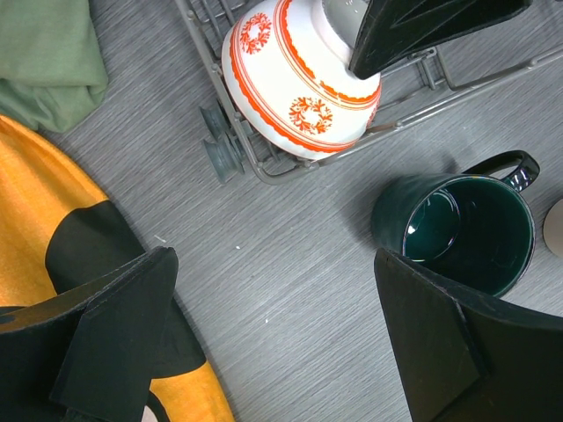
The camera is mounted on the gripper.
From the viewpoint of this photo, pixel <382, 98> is 28.6 centimeters away.
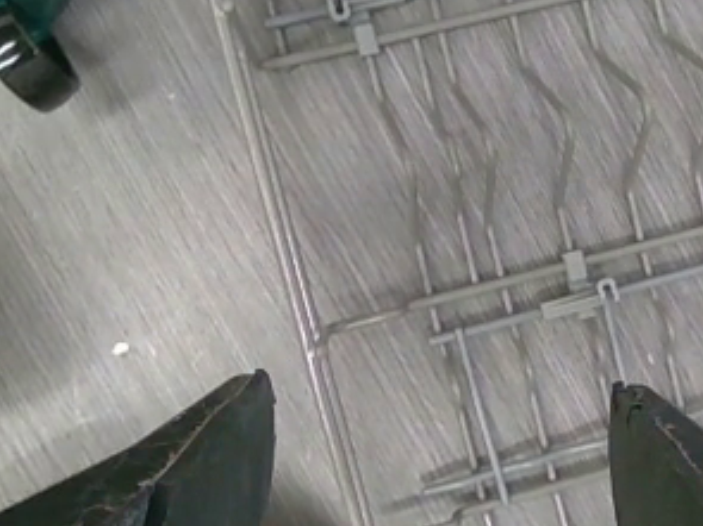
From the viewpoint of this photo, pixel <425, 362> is 36.5 centimeters away.
